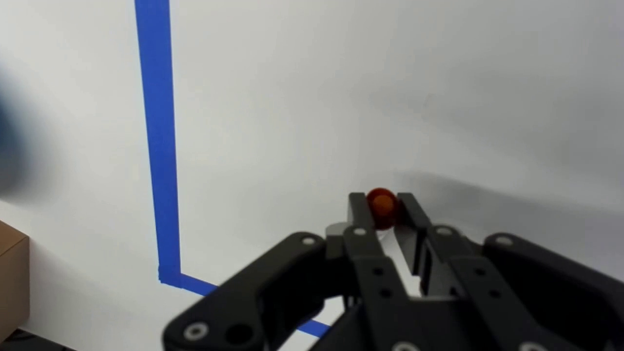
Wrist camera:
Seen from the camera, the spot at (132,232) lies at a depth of 34 cm.
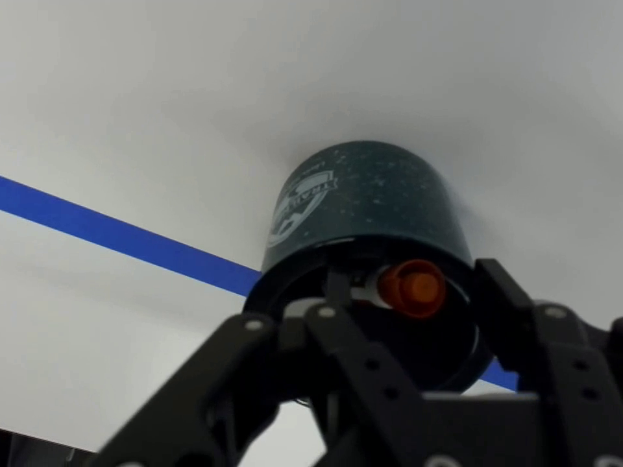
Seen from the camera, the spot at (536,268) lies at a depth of 28 cm.
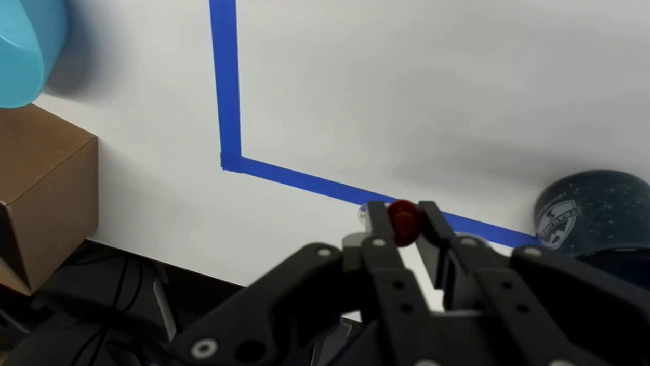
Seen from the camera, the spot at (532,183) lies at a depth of 34 cm.
